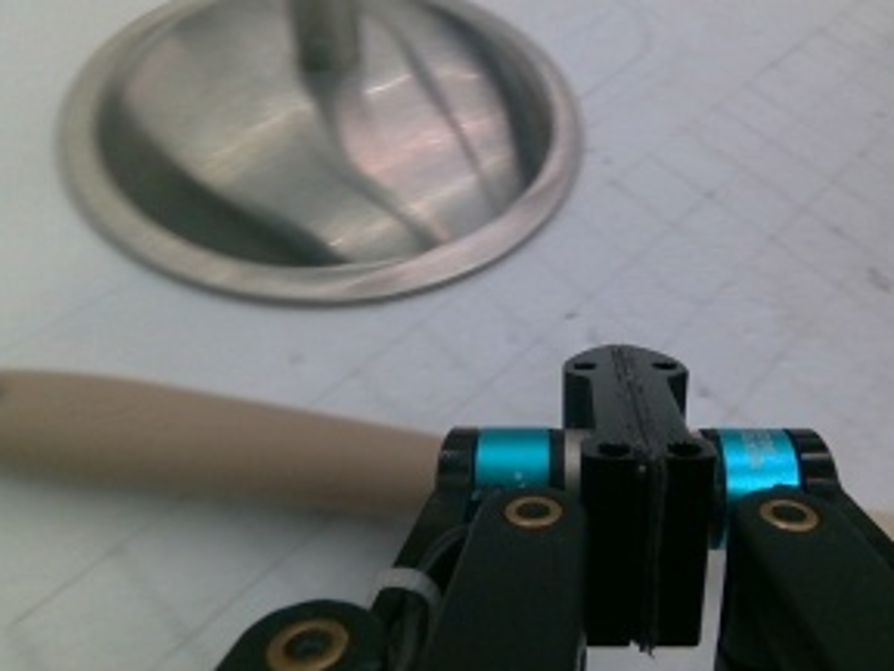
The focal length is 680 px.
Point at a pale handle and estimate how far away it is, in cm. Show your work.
Location: (97, 427)
Edges: (167, 488), (181, 390)
Size in pixels = √((181 − 167)² + (488 − 390)²) = 99 px
True size ≈ 2.0 cm
Depth = focal length × true size ÷ size in pixels = 680 × 2.0 ÷ 99 = 13.7 cm
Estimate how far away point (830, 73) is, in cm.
25.4
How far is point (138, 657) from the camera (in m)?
0.12
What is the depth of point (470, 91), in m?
0.21
